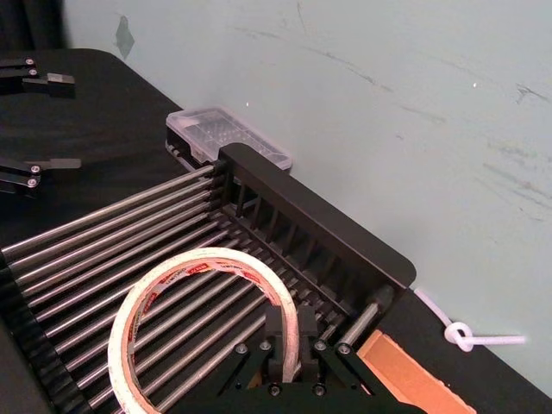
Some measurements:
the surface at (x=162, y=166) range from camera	43.7 cm.
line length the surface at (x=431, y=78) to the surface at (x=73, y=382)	35.3 cm.
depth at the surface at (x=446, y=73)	27.1 cm.
